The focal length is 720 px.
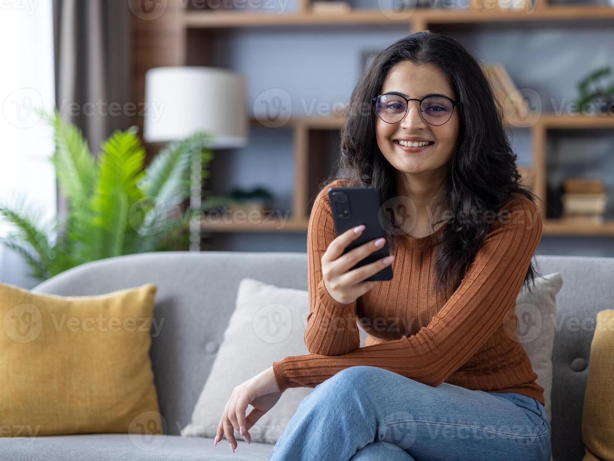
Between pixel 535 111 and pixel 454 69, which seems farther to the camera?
pixel 535 111

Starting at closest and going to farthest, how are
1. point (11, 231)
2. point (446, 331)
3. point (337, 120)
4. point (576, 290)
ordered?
point (446, 331)
point (576, 290)
point (11, 231)
point (337, 120)

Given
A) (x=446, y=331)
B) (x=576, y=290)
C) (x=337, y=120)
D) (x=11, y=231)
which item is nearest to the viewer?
(x=446, y=331)

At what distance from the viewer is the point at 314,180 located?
358 cm

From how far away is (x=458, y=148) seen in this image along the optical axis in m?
1.42

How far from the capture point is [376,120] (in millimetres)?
1474

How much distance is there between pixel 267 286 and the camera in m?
1.86

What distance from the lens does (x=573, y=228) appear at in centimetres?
324

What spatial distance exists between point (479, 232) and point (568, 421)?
59cm

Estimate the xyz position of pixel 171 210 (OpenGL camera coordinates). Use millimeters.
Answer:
(-648, 96, -3459)

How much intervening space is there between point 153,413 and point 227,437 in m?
0.56

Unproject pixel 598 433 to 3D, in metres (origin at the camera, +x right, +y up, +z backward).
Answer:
(0.61, -0.42, -1.51)

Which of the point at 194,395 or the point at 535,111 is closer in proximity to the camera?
the point at 194,395

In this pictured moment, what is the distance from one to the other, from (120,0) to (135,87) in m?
0.42

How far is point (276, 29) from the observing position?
3.67 meters

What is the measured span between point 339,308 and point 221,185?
8.46ft

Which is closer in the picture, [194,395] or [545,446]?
[545,446]

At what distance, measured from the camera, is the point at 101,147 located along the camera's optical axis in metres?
3.27

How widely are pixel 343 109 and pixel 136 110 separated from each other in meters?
1.06

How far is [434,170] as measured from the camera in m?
1.48

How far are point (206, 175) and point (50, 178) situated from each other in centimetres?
72

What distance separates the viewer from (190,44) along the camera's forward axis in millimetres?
3592

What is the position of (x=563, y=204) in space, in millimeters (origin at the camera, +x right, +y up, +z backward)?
(1191, 121, -3357)
